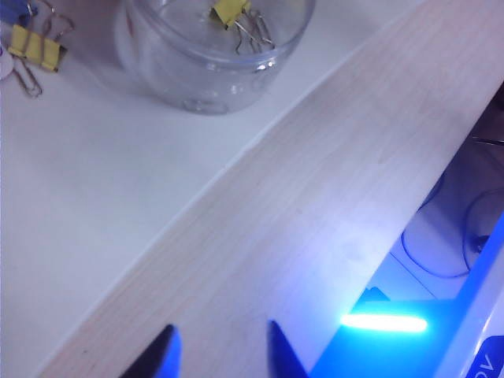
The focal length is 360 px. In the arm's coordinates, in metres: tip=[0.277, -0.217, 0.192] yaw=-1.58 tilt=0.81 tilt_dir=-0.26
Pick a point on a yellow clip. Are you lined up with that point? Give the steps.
Yellow clip: pixel (55, 51)
Going straight down, the gripper lands at: (182, 303)
Offset right in the image ≈ -0.087 m
Offset up in the image ≈ 0.138 m
Image right, in the arm's axes = (cos(yaw), sin(yaw)) = (cos(-1.58), sin(-1.58)) = (-0.009, -1.000)
Image up, in the arm's axes = (-sin(yaw), cos(yaw)) = (1.000, -0.009)
Move = offset right * image right + offset up * image up = -0.087 * (-0.009, -1.000) + 0.138 * (1.000, -0.009) = (0.139, 0.086) m
New position = tip + move = (0.277, -0.217) + (0.139, 0.086) = (0.416, -0.131) m
Length of the move = sqrt(0.139^2 + 0.086^2) = 0.163 m
Lined up (within 0.02 m)? 0.163 >= 0.02, so no
